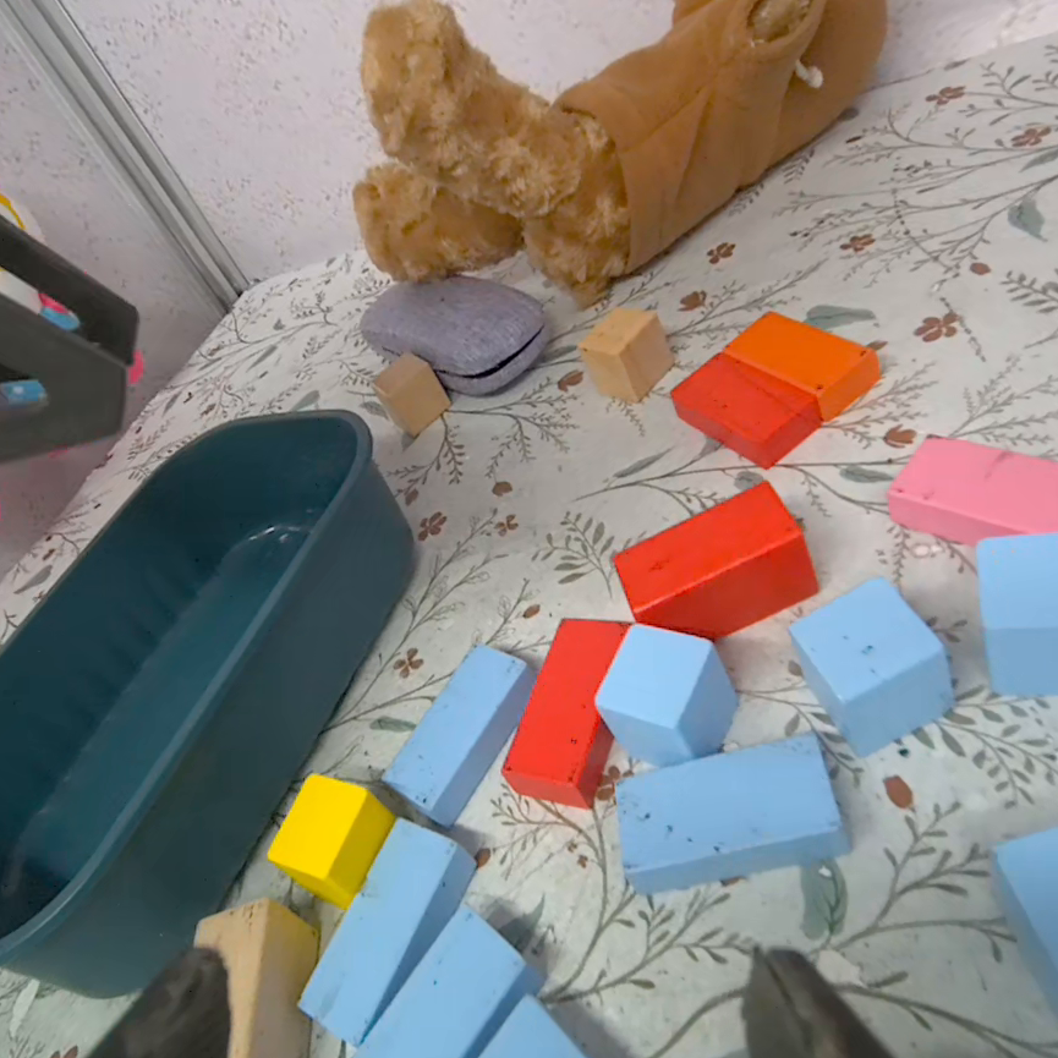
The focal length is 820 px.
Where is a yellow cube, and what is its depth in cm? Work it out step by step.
Position in the image: (330, 836)
Endpoints: (288, 815), (374, 858)
Apparent size = sqrt((374 - 288)^2 + (858 - 815)^2) = 96 px
Physical size: about 3.3 cm
Depth = focal length * physical size / apparent size = 820 * 3.3 / 96 = 28.2 cm
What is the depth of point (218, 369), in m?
0.70
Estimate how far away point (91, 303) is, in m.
0.22
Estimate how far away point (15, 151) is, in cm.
69.8
